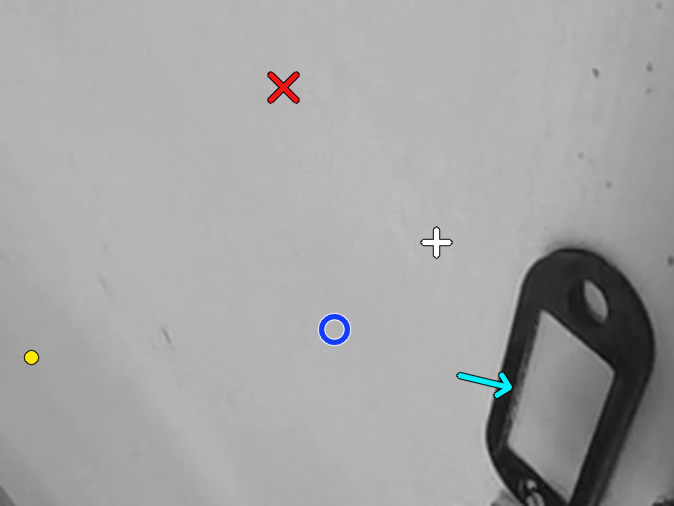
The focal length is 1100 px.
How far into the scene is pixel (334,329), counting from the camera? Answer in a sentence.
The distance between the lens and pixel (334,329) is 210 mm.
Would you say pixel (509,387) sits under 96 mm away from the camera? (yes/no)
No.
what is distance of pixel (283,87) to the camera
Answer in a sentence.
From the look of it, pixel (283,87) is 193 mm from the camera.
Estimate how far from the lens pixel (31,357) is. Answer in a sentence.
From the lens, pixel (31,357) is about 422 mm away.
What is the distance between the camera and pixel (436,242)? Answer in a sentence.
The depth at pixel (436,242) is 170 mm.
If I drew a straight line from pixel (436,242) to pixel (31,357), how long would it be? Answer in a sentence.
The distance of pixel (436,242) from pixel (31,357) is about 282 mm.
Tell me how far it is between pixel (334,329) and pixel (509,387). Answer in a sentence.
The actual distance between pixel (334,329) and pixel (509,387) is close to 55 mm.
